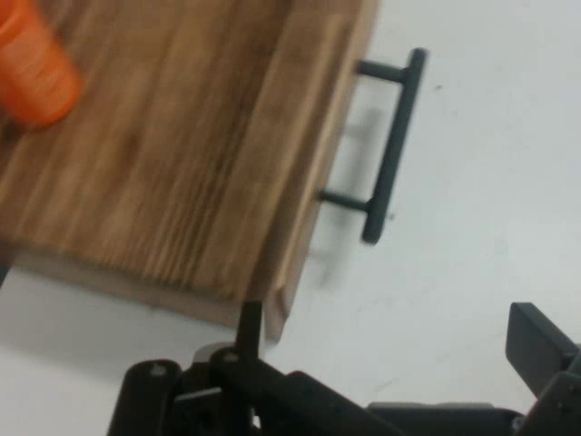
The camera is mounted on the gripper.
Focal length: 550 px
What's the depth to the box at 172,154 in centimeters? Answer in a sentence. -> The box at 172,154 is at a depth of 36.8cm.
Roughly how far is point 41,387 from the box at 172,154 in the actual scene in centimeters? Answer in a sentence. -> Measured point to point, point 41,387 and the box at 172,154 are 24.6cm apart.
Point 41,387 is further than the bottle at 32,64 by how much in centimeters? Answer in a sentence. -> Seen from the camera, point 41,387 lies further off than the bottle at 32,64 by about 13.2cm.
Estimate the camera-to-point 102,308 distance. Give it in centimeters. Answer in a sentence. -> The distance between the lens and point 102,308 is 48.5cm.
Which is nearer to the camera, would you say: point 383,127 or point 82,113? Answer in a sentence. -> Looking at point 383,127 and point 82,113, the camera sits closer to point 82,113.
